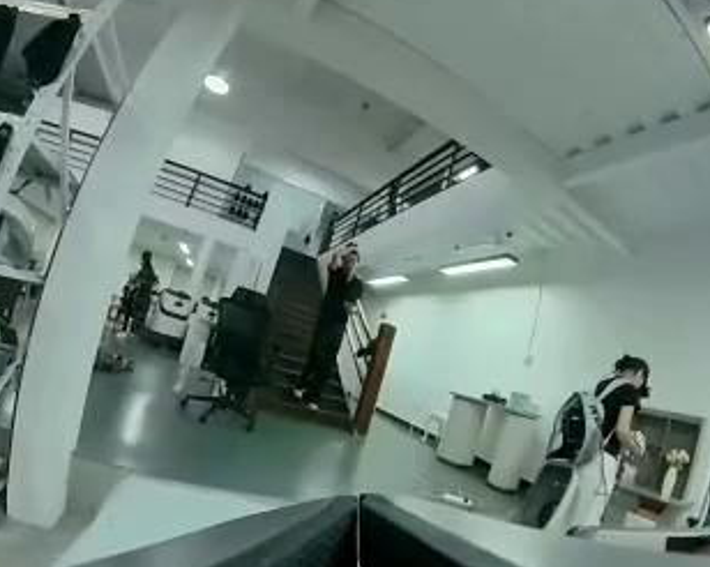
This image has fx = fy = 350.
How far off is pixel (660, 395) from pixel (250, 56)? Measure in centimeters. It comes to 760.6 cm.
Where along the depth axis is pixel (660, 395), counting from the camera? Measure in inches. 85.8 in or so.
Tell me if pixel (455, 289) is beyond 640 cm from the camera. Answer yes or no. No.
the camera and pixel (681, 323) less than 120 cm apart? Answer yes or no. No.
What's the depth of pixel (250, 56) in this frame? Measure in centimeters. Estimated at 587.7 cm.
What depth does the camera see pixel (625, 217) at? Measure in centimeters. Pixel (625, 217) sits about 269.9 cm away.
